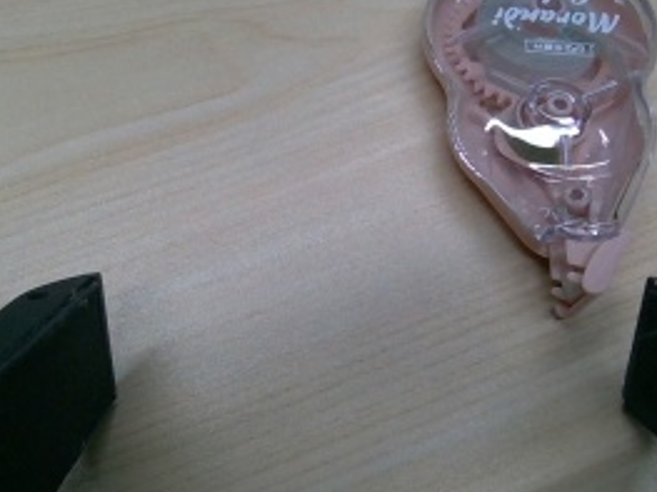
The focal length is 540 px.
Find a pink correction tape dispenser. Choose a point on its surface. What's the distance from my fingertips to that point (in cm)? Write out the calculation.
Where the fingertips would meet: at (369, 300), depth: about 11.2 cm
Pink correction tape dispenser: at (543, 38), depth: about 12.4 cm
Ahead = object depth - fingertip depth = 12.4 - 11.2 = 1.2 cm
Right of the fingertips: about 4.1 cm
Down from the fingertips: about -6.0 cm
Straight-line distance = sqrt(ahead^2 + right^2 + down^2) = sqrt(1.2^2 + 4.1^2 + (-6.0)^2) = 7.4 cm
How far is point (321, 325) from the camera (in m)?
0.106
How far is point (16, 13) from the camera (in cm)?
14.6
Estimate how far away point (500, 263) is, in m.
0.111
